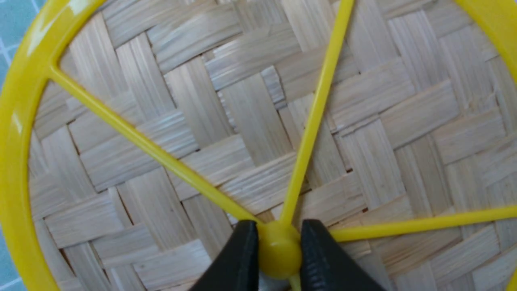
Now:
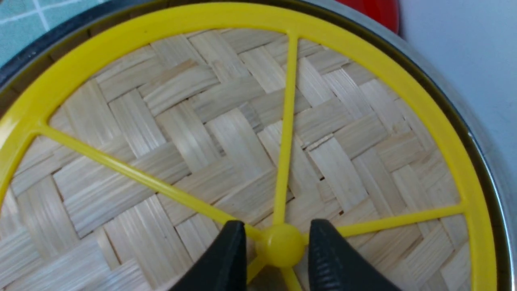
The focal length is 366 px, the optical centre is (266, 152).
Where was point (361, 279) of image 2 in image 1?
on the gripper
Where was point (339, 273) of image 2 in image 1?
on the gripper
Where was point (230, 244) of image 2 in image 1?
on the gripper
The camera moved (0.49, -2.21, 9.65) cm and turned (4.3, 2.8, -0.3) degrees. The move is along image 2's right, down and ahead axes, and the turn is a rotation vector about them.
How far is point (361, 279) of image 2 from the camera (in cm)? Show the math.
Same point in image 1: it moves with the camera, so can't triangulate
Estimated depth: about 8.0 cm
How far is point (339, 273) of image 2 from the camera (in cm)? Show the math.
Same point in image 1: it moves with the camera, so can't triangulate
Estimated depth: about 8.4 cm
